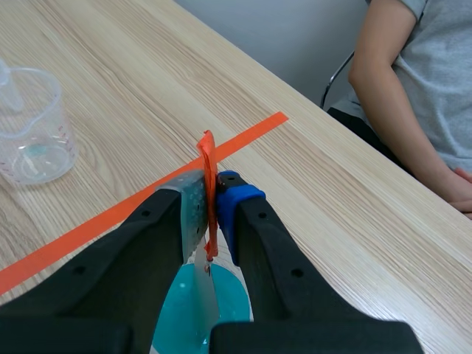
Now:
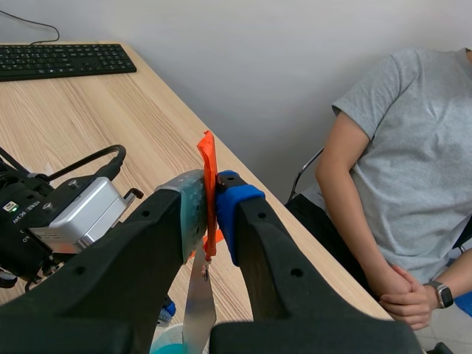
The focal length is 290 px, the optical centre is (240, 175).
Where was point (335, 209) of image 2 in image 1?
[378, 114]
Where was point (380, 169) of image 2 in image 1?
[432, 56]
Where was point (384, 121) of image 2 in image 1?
out of view
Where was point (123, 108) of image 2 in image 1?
[105, 16]
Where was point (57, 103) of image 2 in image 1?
[22, 15]
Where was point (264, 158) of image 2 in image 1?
[284, 80]
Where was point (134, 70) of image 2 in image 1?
out of view
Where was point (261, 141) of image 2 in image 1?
[278, 58]
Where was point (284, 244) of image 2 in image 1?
on the gripper
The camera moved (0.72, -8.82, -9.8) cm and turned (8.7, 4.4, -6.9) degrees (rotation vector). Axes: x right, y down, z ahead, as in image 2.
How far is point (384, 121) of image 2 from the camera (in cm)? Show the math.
In image 1: out of view, so can't triangulate
Depth ≈ 71.2 cm
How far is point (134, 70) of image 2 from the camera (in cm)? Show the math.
In image 1: out of view, so can't triangulate
Depth ≈ 72.4 cm
